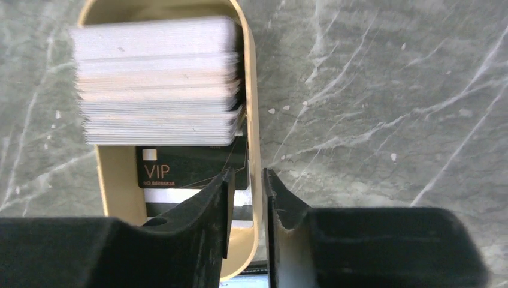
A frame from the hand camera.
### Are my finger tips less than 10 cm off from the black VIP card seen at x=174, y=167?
yes

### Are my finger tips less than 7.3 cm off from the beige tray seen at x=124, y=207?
no

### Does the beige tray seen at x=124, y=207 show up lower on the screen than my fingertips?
yes

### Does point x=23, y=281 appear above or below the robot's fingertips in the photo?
below

